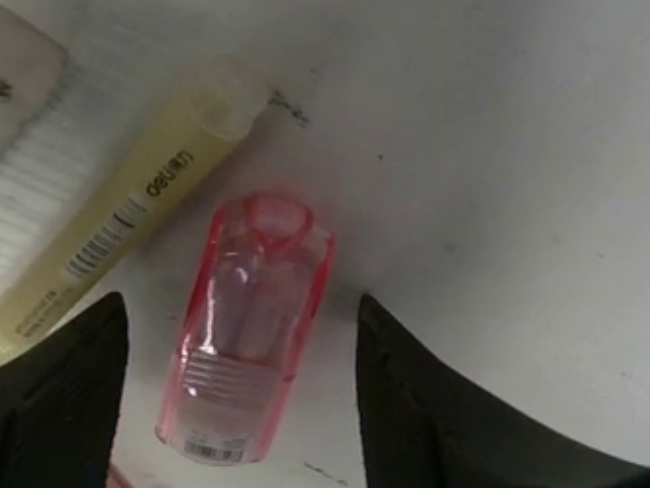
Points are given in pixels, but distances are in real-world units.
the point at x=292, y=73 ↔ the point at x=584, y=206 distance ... 51 millimeters.
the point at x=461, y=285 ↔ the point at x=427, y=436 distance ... 61 millimeters.
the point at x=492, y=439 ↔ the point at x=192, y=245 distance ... 72 millimeters.
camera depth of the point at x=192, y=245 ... 137 millimeters.
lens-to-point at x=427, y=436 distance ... 84 millimeters.
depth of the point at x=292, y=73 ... 108 millimeters.
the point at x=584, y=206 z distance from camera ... 124 millimeters.
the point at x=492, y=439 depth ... 83 millimeters.
